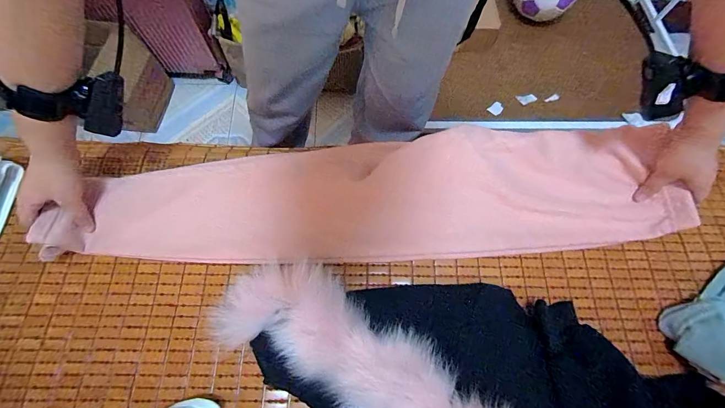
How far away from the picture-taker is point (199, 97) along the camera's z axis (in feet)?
3.964

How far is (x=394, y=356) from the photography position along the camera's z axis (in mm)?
376

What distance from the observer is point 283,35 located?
0.486 meters

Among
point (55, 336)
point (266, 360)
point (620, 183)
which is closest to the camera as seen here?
point (266, 360)

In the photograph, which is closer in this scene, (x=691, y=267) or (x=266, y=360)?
(x=266, y=360)

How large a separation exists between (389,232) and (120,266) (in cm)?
38.0

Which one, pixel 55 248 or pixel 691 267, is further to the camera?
pixel 691 267

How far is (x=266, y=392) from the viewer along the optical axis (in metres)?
0.395

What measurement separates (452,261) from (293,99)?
0.412 meters

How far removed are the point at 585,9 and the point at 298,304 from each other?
48.76 inches

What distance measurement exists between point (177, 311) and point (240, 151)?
25.2 centimetres

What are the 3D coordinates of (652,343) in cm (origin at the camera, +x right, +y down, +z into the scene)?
(40.1, 19.3, 43.9)

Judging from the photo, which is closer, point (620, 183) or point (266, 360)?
point (266, 360)

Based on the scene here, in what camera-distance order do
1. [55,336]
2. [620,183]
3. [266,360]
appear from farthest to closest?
[620,183], [55,336], [266,360]

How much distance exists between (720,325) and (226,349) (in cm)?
62.7

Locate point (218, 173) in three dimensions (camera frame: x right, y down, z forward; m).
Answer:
(-0.226, -0.048, 0.499)

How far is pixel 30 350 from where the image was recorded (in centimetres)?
40.6

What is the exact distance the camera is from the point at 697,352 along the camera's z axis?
40.4 cm

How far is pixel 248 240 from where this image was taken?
46.0 cm

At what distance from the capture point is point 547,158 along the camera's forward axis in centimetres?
50.8

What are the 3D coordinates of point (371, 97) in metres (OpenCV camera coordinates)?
(0.017, -0.218, 0.649)

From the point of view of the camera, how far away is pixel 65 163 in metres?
0.405

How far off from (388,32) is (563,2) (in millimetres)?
899
